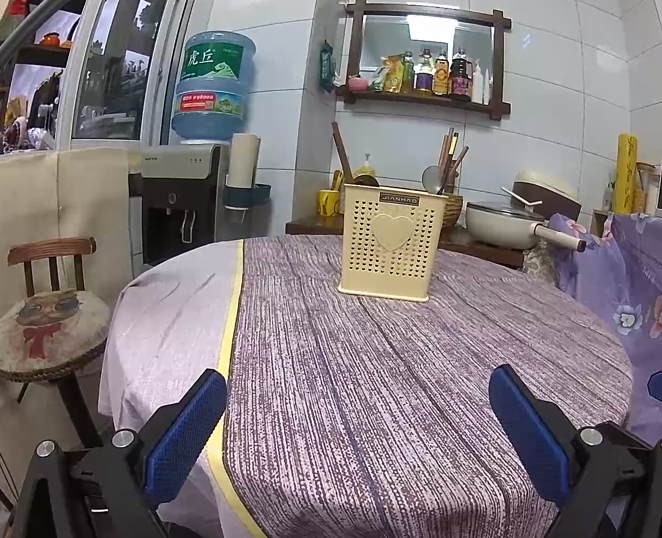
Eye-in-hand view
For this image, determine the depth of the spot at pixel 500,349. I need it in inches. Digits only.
13
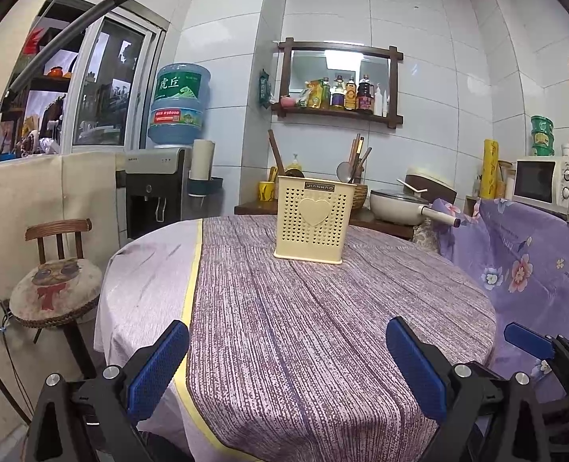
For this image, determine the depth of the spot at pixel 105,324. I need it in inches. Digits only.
9
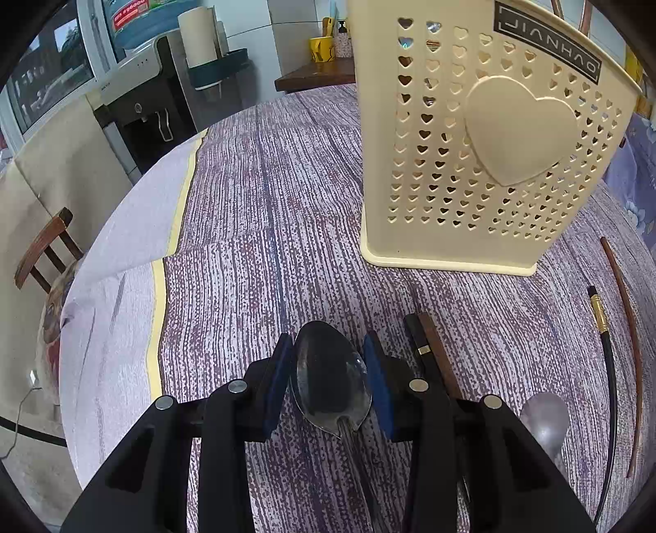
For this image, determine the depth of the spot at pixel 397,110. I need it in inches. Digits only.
3
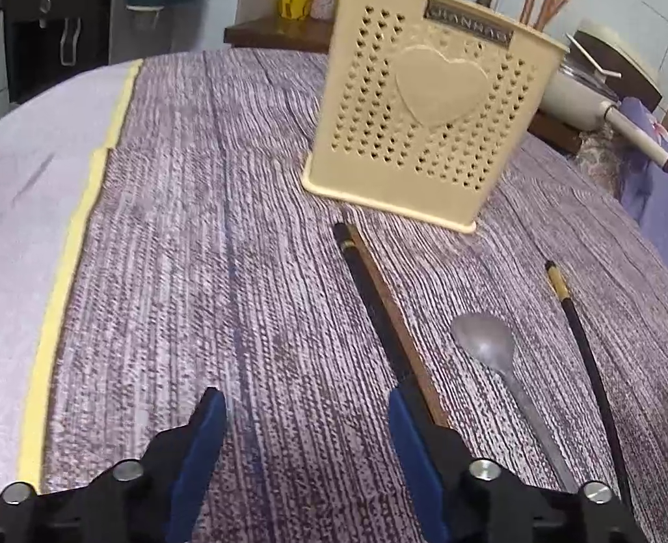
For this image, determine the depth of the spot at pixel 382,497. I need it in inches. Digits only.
5
